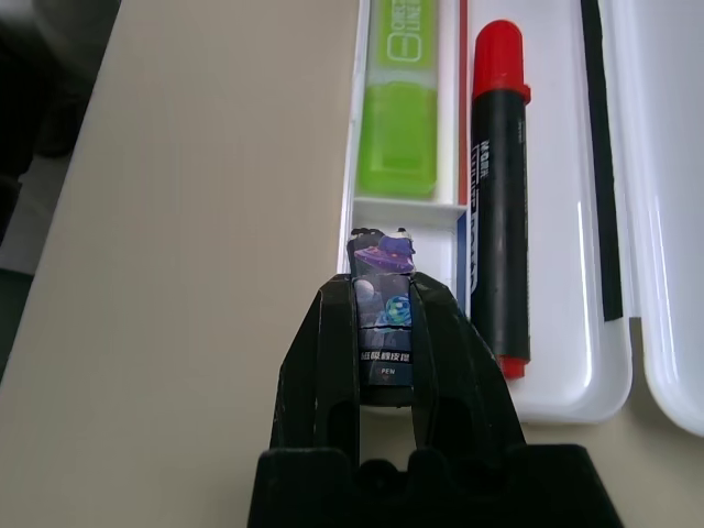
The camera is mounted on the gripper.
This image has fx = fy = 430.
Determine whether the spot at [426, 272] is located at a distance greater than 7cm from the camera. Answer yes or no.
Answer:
Yes
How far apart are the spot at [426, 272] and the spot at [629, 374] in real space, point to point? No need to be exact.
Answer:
Approximately 7cm.
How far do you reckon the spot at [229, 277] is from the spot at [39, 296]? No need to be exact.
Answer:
About 6cm.
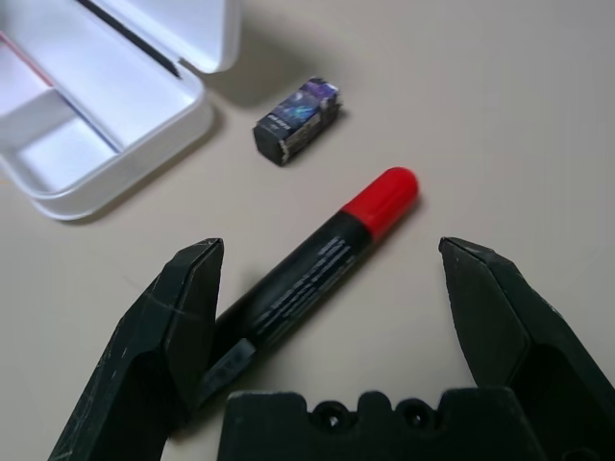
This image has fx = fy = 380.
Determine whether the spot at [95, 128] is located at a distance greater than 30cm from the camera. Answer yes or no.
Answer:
No
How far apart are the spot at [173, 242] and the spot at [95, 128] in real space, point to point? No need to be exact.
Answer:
Approximately 7cm.
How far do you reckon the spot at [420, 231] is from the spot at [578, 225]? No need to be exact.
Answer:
About 6cm.
